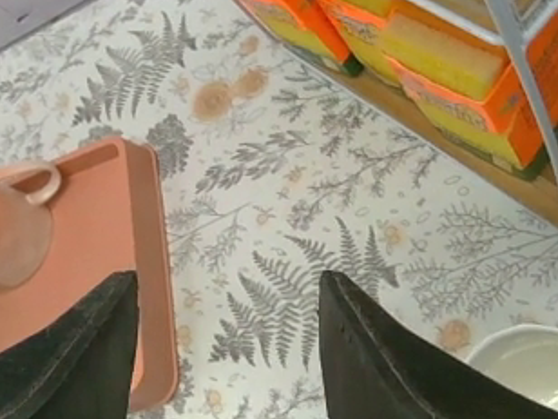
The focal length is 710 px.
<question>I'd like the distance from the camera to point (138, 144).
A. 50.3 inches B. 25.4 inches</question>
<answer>B.</answer>
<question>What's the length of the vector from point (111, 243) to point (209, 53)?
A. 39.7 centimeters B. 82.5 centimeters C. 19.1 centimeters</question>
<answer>C.</answer>
